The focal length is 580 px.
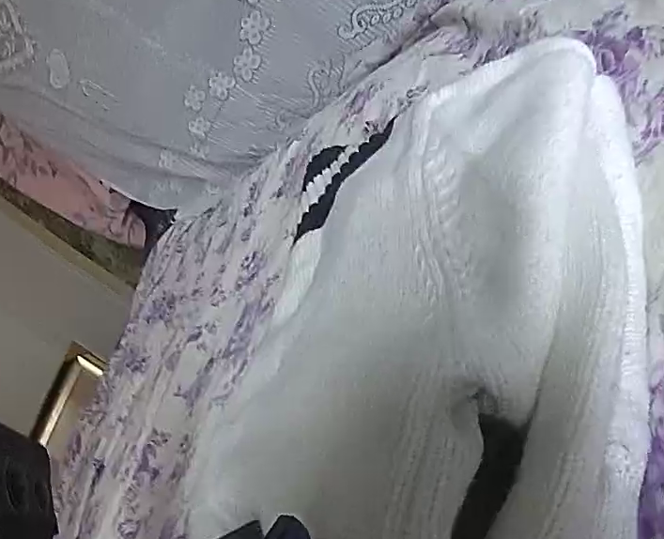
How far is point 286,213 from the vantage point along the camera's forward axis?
18.50 inches

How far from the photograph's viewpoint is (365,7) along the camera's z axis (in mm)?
578

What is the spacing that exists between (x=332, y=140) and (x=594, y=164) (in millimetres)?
322

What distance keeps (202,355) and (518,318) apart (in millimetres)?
371

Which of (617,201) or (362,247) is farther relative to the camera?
(362,247)

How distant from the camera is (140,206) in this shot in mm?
1422

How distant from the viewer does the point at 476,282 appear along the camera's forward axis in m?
0.143

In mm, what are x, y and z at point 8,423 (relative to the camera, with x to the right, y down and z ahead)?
(-1012, 393, 1522)

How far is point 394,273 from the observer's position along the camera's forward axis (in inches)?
6.83

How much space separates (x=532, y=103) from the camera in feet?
0.575

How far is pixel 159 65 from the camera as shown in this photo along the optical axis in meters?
0.770

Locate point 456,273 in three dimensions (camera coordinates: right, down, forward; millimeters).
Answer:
(33, 1, 151)

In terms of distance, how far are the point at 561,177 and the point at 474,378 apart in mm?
62

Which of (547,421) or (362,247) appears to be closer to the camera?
(547,421)

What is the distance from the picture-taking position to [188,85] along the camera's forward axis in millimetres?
784

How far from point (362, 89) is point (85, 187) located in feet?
4.047

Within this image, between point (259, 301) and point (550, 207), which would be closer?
point (550, 207)

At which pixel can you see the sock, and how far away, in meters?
(498, 315), 0.131 meters
